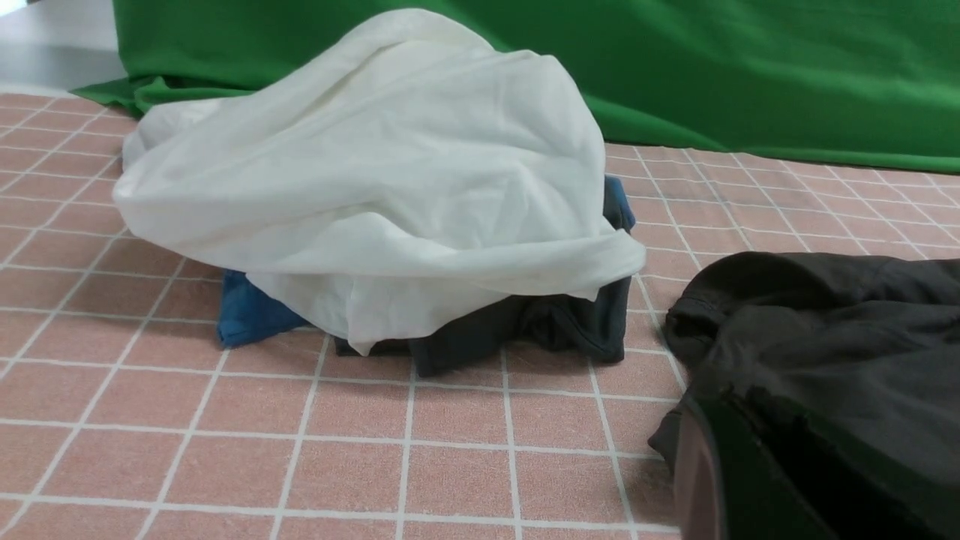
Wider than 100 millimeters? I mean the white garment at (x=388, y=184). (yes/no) yes
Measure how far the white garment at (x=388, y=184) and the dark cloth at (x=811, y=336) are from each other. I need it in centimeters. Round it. ~25 centimeters
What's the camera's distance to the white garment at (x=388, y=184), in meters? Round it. I'd say 0.33 meters.
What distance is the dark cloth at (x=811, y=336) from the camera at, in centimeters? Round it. It's roughly 38 centimeters from the lens.
